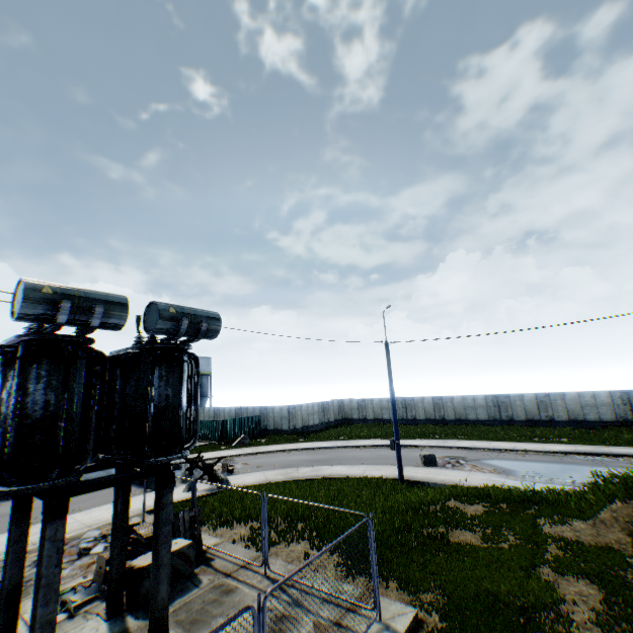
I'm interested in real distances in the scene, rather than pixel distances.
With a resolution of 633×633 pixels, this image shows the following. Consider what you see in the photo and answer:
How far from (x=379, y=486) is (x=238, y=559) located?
28.2 ft

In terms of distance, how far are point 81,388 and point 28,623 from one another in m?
6.60

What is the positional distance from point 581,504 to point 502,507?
2498 mm

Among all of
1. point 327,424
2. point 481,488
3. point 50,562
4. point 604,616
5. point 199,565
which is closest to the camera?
point 50,562

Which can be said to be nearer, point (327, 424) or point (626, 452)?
point (626, 452)

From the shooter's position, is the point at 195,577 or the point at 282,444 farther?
the point at 282,444

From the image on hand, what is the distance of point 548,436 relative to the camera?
93.7ft

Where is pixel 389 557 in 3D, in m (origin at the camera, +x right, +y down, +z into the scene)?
(2.16, 7.18, 9.67)

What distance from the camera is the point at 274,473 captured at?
21292mm

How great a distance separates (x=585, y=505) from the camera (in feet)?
35.0

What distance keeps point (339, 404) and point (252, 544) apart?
37.7m

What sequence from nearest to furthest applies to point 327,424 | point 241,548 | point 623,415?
point 241,548
point 623,415
point 327,424

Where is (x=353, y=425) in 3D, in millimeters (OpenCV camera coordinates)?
(4890, 14408, 42476)

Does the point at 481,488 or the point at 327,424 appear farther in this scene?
the point at 327,424

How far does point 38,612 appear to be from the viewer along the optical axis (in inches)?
223

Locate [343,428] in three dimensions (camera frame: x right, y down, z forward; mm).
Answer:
(3372, 13998, 40154)

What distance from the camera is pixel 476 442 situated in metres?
27.9

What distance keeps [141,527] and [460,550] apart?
10.7 m

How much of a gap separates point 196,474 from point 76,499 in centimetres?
695

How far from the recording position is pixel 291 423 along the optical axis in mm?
39587

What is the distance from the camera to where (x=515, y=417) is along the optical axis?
3589cm

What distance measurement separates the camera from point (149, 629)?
23.6 feet

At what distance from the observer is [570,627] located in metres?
6.77
